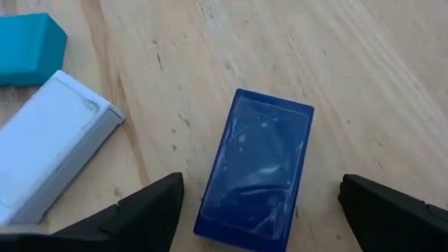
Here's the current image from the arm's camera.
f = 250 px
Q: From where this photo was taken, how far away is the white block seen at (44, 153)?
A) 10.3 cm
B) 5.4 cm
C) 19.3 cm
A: A
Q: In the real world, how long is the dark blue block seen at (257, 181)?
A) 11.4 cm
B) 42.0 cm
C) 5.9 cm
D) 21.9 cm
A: C
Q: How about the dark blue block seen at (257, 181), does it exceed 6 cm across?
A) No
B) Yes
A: A
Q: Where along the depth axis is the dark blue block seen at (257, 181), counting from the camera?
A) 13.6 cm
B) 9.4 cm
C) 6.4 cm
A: B
